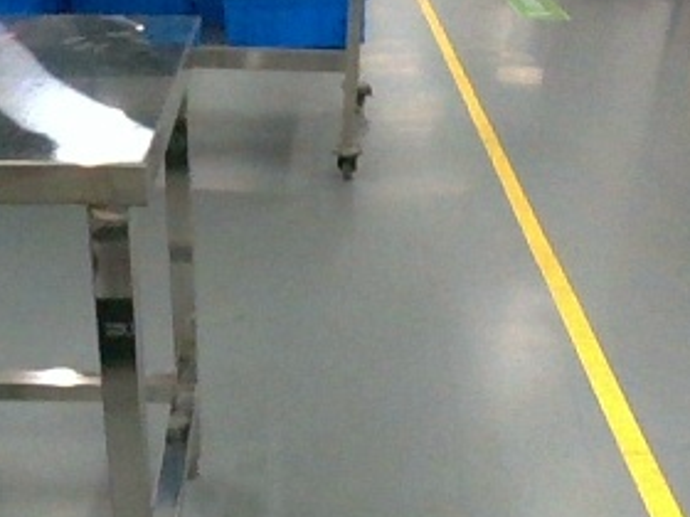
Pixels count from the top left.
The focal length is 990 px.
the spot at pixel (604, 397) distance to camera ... 2.059 m
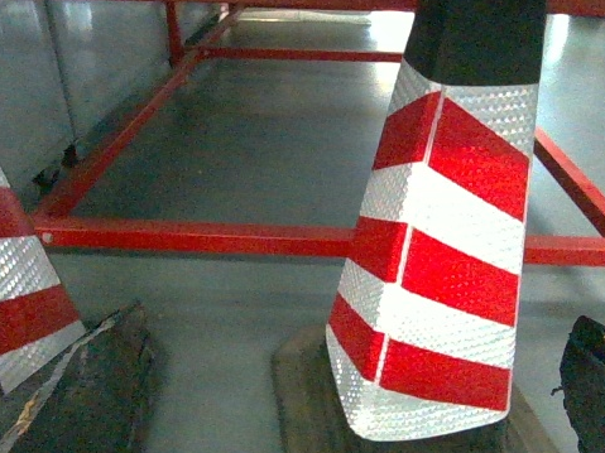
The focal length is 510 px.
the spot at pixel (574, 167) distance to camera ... 1.163 m
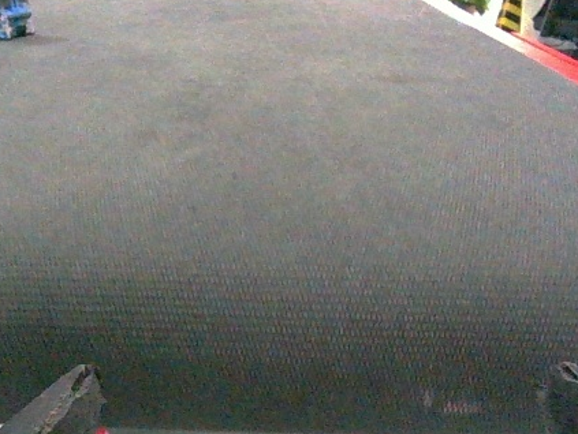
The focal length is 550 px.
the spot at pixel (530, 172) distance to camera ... 0.229 m
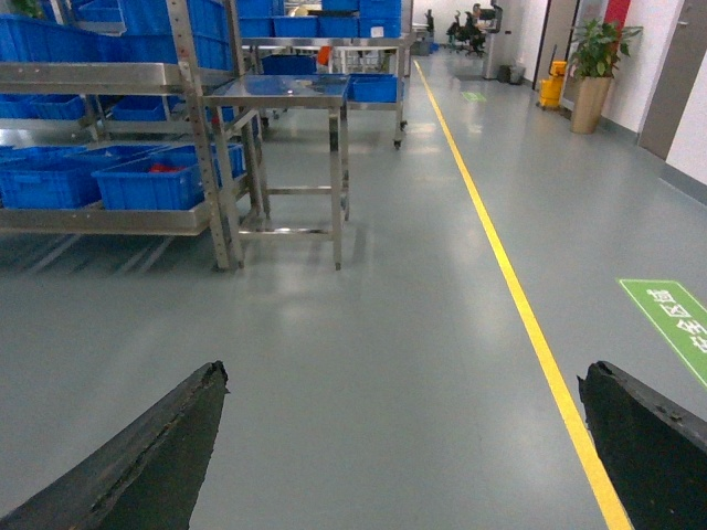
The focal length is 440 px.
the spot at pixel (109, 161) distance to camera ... 2.158 m
